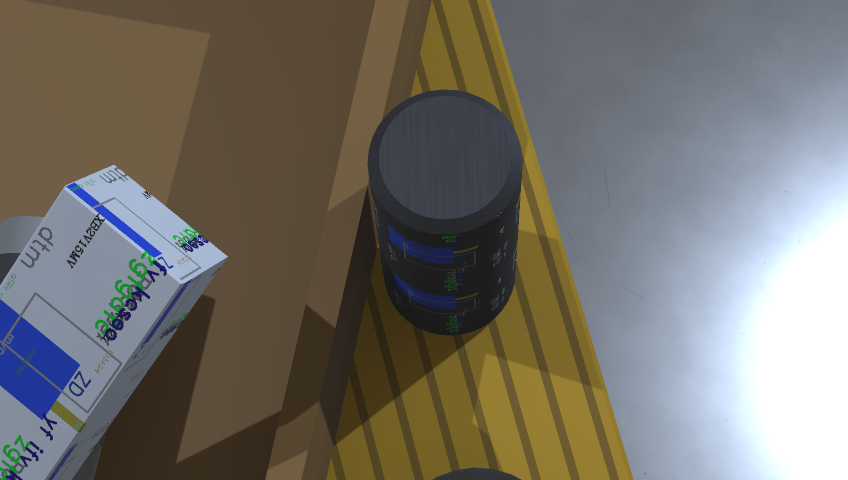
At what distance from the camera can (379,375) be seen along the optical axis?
0.78 metres

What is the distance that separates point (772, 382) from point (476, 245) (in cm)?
87.9

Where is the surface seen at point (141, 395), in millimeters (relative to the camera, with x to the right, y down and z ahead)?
(-112, 62, 772)

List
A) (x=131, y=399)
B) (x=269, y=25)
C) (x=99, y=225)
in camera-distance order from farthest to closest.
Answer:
(x=269, y=25), (x=131, y=399), (x=99, y=225)

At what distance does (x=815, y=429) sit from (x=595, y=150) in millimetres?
283

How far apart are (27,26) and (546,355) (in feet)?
0.86

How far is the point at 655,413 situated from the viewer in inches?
59.22

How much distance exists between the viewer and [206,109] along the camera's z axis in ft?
2.66

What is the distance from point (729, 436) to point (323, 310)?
0.85 meters

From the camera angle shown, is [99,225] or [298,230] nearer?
[99,225]

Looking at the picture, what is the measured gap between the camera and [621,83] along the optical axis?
1593 mm

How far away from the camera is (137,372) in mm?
655

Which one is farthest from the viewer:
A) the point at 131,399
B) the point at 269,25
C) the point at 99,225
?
the point at 269,25

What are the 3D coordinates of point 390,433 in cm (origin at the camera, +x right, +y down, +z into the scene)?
(-1.3, 7.6, 76.8)

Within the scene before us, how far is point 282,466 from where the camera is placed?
27.10 inches

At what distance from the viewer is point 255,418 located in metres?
0.77

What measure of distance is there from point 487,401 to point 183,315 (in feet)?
0.53

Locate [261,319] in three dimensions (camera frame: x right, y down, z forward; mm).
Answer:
(-65, 32, 781)

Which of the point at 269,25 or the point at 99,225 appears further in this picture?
the point at 269,25

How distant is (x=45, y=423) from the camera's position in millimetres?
644

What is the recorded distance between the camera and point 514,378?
2.538ft

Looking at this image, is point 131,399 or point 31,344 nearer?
point 31,344

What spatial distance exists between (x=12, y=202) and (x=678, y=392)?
0.81m
